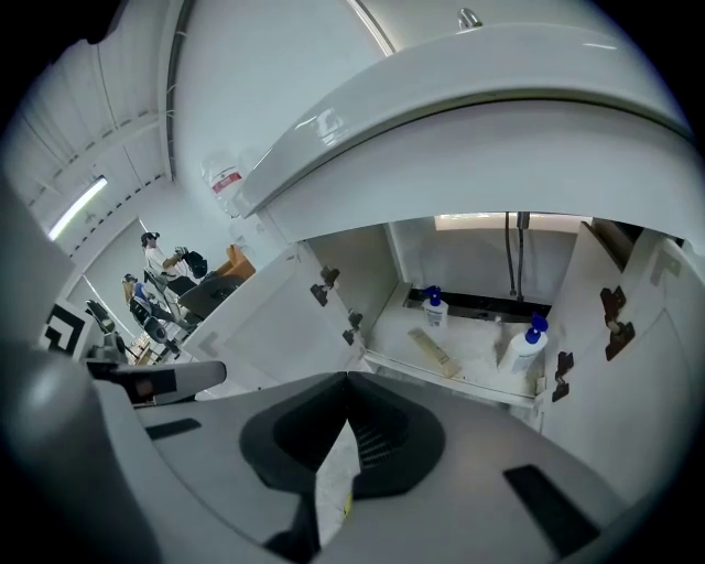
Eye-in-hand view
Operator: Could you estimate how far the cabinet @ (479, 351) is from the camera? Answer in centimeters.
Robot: 41.2 centimetres.
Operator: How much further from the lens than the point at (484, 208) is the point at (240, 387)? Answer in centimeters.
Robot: 14.9 centimetres.
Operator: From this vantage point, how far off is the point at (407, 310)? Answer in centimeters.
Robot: 64.9 centimetres.
